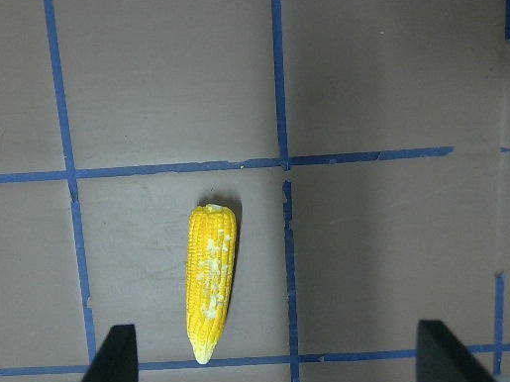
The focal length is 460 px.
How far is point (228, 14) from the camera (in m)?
0.474
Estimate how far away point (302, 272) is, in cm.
52.3
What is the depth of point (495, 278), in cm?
52.1
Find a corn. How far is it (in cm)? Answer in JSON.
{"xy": [211, 224], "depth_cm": 48.0}
